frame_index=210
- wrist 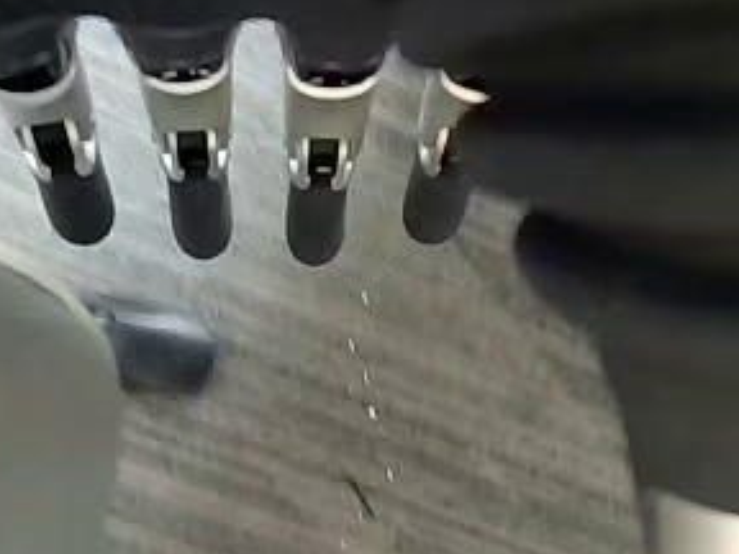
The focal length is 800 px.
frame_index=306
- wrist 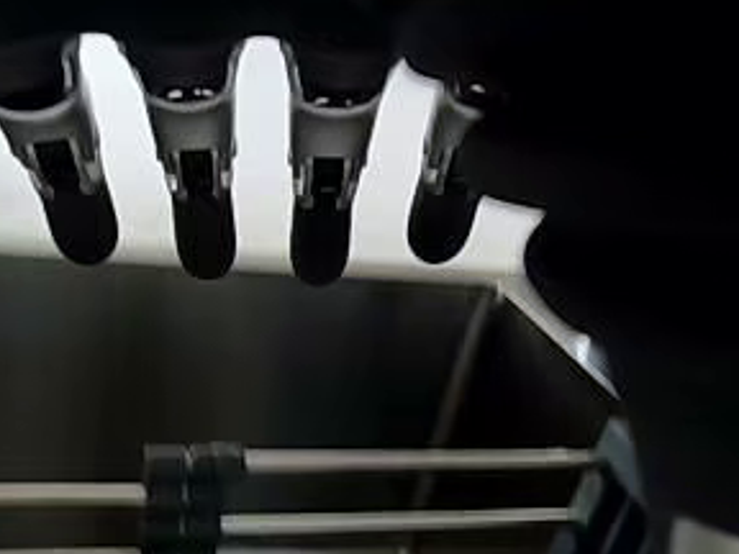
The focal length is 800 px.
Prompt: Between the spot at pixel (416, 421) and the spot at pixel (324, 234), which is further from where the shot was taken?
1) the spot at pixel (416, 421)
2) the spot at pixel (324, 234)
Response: 1

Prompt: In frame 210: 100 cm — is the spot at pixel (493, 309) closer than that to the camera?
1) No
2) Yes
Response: 2

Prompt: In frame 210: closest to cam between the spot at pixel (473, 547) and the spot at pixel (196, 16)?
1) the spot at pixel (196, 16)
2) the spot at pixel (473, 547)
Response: 1

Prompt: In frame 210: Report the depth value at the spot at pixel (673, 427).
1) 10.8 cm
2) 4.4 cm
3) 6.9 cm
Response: 3

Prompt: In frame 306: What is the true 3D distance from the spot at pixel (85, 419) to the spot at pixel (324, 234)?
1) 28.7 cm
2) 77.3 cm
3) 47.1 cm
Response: 1

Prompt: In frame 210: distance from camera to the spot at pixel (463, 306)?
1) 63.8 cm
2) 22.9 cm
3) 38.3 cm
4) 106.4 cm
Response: 1

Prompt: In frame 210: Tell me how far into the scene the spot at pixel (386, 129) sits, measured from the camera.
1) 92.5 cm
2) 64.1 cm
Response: 2

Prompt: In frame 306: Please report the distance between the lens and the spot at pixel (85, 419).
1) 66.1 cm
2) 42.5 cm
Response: 2

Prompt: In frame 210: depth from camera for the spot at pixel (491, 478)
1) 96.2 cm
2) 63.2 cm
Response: 2

